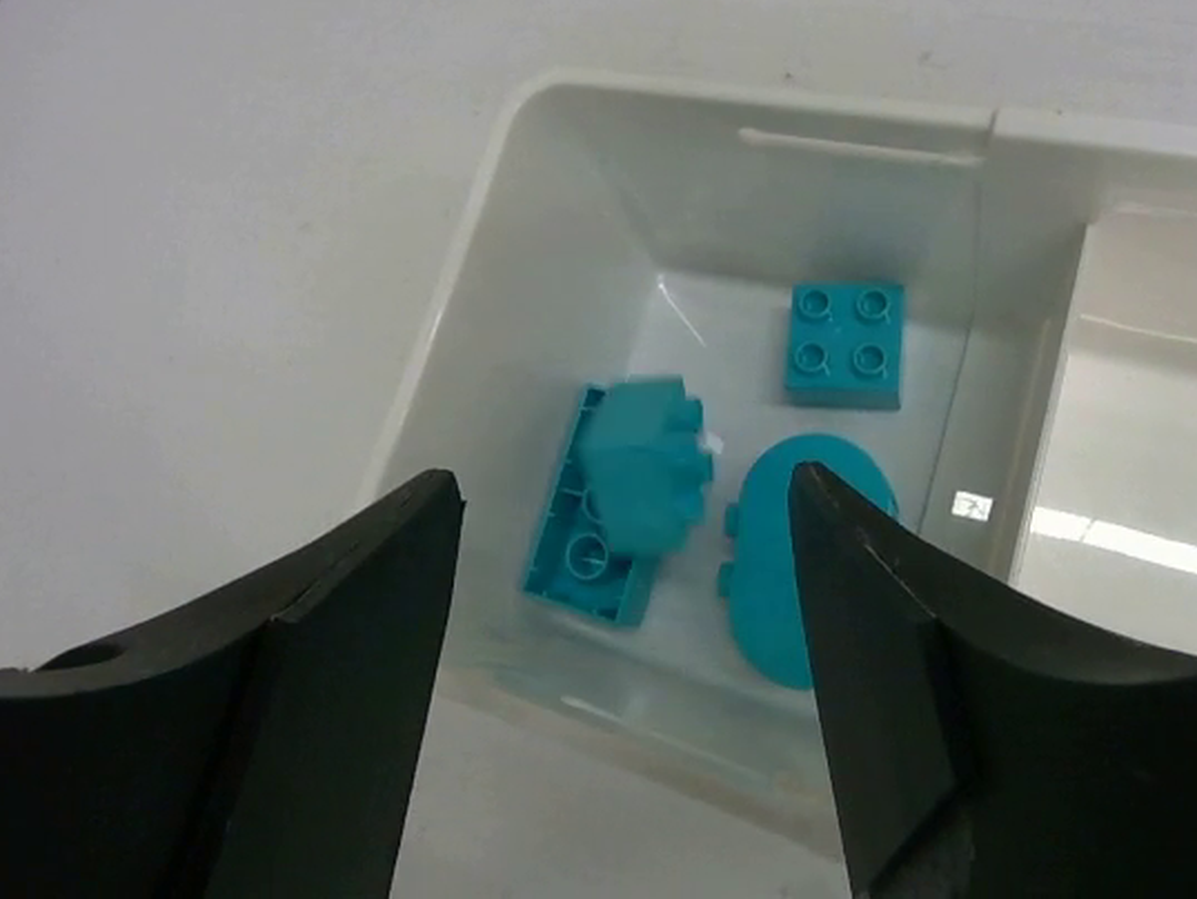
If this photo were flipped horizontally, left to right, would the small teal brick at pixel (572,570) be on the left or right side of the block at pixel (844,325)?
right

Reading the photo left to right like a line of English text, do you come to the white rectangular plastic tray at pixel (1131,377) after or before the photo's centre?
after

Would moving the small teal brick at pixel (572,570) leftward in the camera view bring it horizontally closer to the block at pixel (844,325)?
no

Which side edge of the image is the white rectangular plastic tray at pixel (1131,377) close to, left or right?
right

